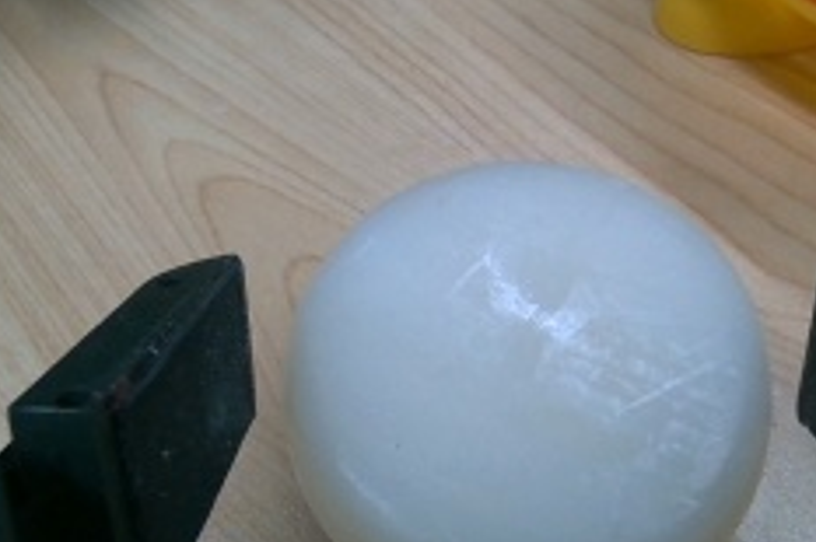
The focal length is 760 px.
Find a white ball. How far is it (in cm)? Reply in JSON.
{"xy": [530, 379], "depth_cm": 8.1}
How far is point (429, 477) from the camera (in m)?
0.090
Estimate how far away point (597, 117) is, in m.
0.166
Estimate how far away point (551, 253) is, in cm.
8.6
